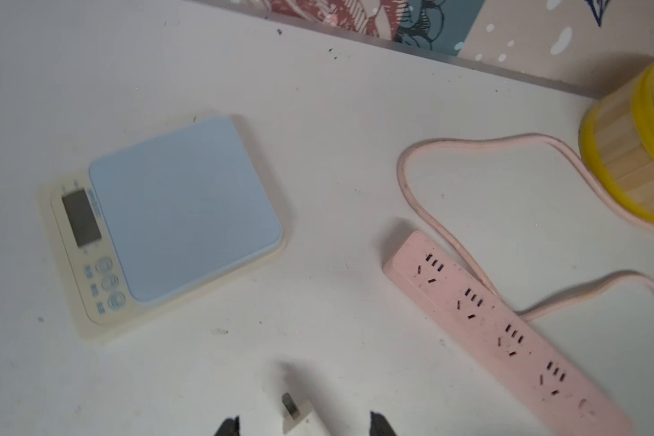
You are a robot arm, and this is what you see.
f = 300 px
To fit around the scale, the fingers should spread 13.1 centimeters.
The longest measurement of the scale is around 18.7 centimeters.
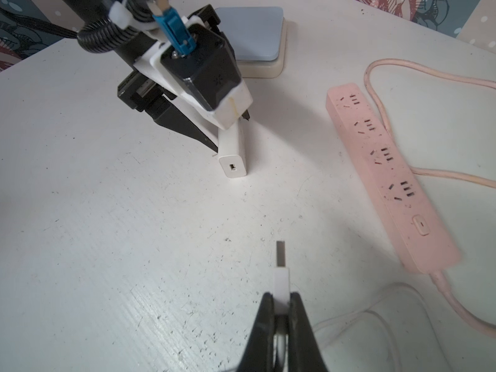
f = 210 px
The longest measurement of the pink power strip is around 22.8 centimeters.
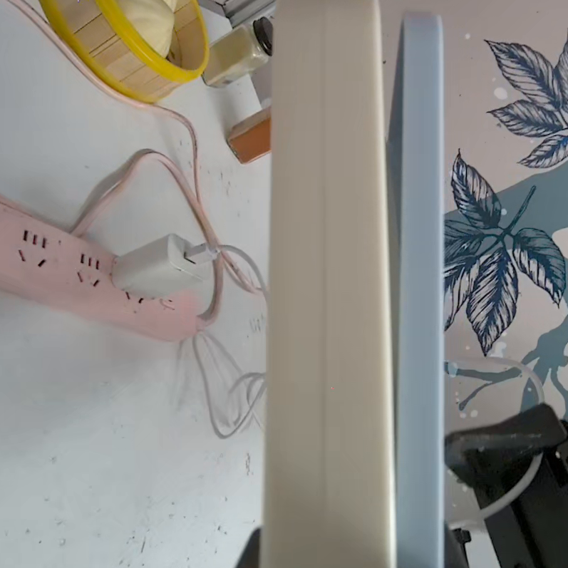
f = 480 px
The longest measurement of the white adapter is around 7.6 centimeters.
